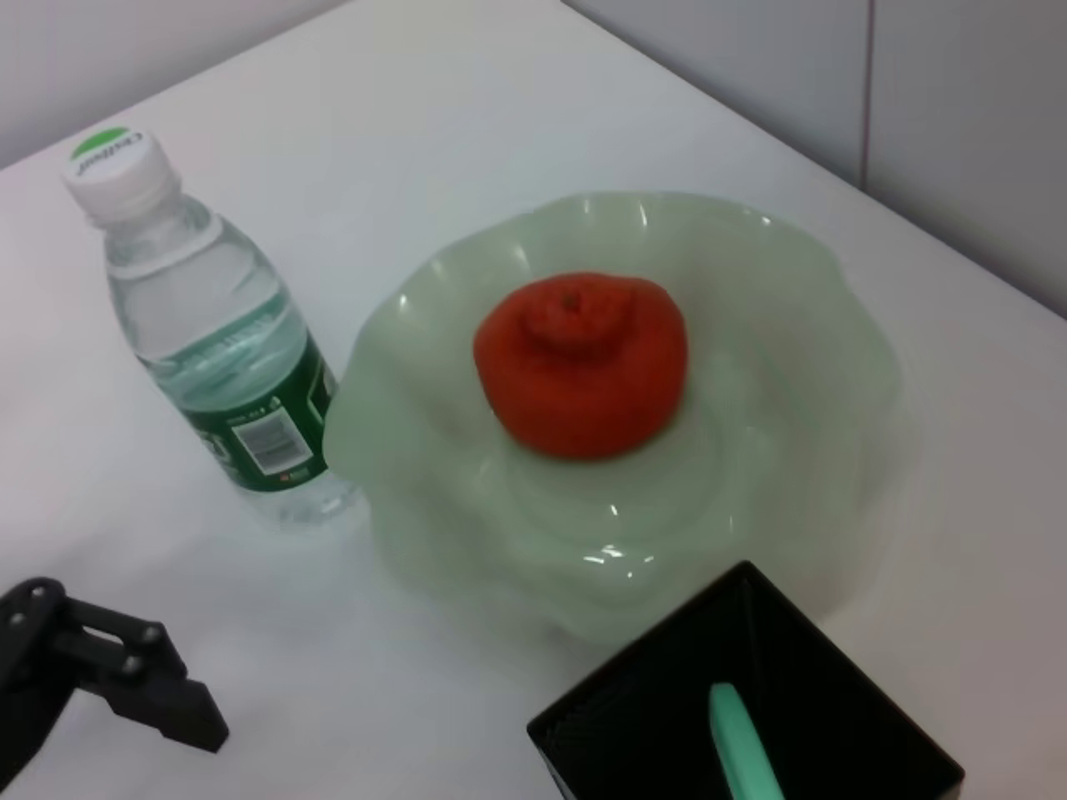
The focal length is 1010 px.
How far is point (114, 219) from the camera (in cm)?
33.0
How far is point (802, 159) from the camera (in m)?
0.532
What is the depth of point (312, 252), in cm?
56.6
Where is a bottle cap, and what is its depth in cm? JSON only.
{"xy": [120, 174], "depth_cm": 32.0}
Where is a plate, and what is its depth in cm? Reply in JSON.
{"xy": [606, 542], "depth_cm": 40.4}
